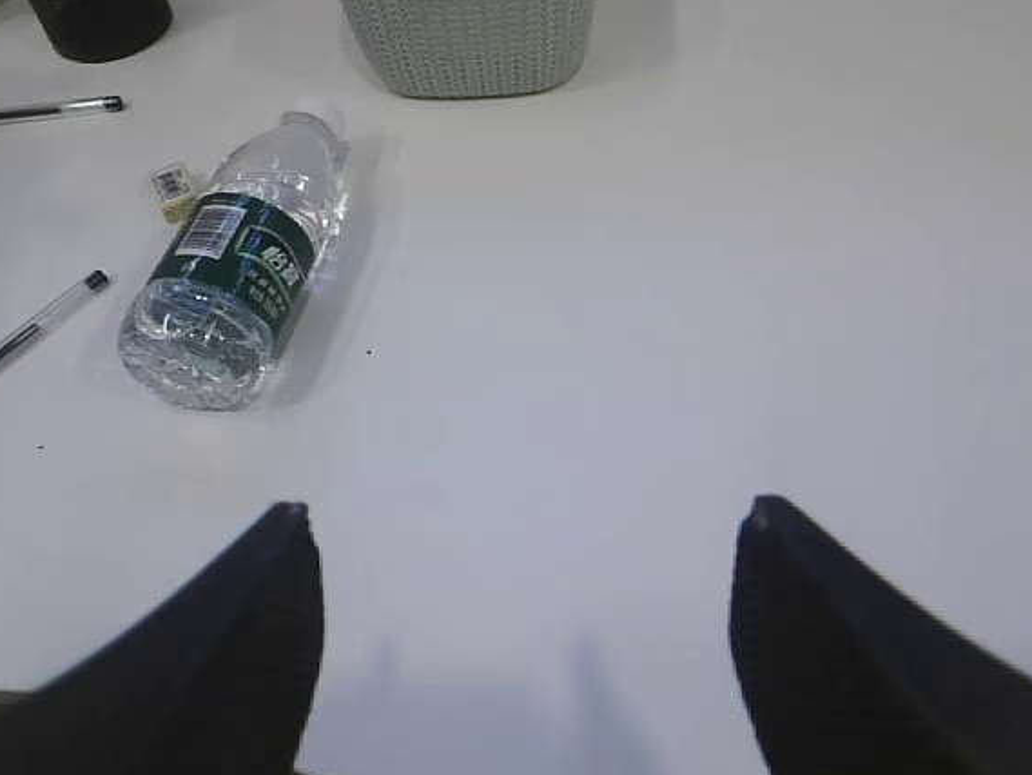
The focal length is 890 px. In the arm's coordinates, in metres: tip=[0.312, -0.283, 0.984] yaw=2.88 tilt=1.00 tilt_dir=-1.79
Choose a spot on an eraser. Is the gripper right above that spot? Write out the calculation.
Eraser: at (171, 184)
Spot straight below the gripper: (554, 761)
Offset right in the picture ≈ -0.199 m
Offset up in the picture ≈ 0.290 m
Picture right, in the arm's axes = (cos(yaw), sin(yaw)) = (cos(2.88), sin(2.88)) = (-0.966, 0.259)
Picture up, in the arm's axes = (-sin(yaw), cos(yaw)) = (-0.259, -0.966)
Move = offset right × picture right + offset up × picture up = -0.199 × (-0.966, 0.259) + 0.290 × (-0.259, -0.966) = (0.117, -0.332) m
Target = tip + move = (0.312, -0.283) + (0.117, -0.332) = (0.429, -0.615) m
Distance to move = √(0.117² + (-0.332)²) = 0.352 m
Lined up (within 0.02 m)? 0.352 ≥ 0.02, so no
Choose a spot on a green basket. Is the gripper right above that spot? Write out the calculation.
Green basket: at (461, 9)
Spot straight below the gripper: (554, 761)
Offset right in the picture ≈ -0.037 m
Offset up in the picture ≈ 0.358 m
Picture right, in the arm's axes = (cos(yaw), sin(yaw)) = (cos(2.88), sin(2.88)) = (-0.966, 0.259)
Picture up, in the arm's axes = (-sin(yaw), cos(yaw)) = (-0.259, -0.966)
Move = offset right × picture right + offset up × picture up = -0.037 × (-0.966, 0.259) + 0.358 × (-0.259, -0.966) = (-0.057, -0.355) m
Target = tip + move = (0.312, -0.283) + (-0.057, -0.355) = (0.255, -0.638) m
Distance to move = √((-0.057)² + (-0.355)²) = 0.360 m
Lined up (within 0.02 m)? 0.360 ≥ 0.02, so no
